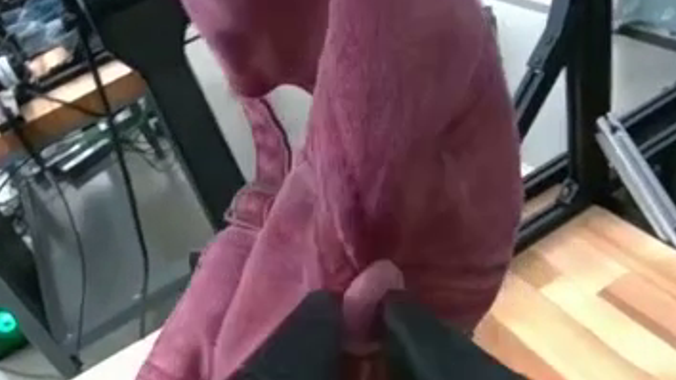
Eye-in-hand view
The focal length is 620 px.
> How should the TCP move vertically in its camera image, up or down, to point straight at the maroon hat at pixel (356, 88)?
up
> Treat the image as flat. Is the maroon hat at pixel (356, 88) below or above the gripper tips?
above
